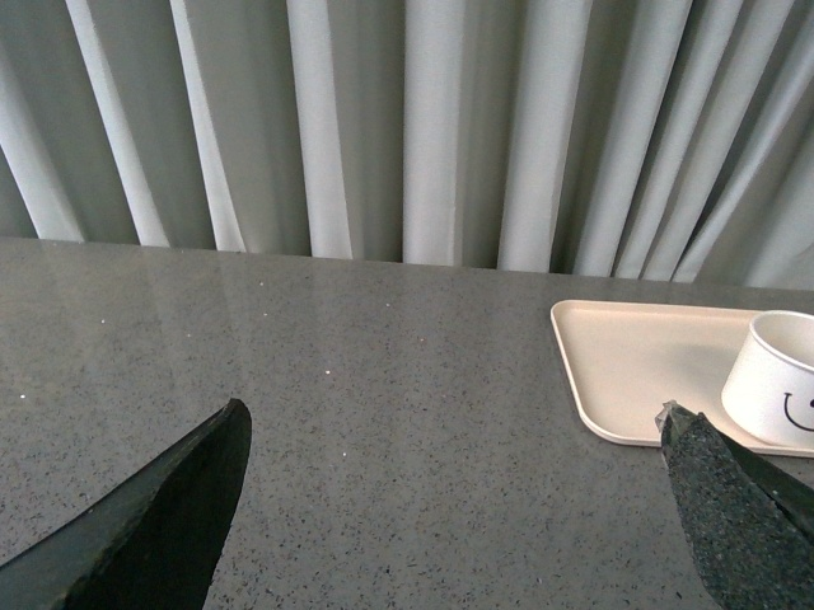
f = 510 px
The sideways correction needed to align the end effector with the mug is 28 centimetres to the right.
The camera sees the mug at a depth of 40 centimetres.
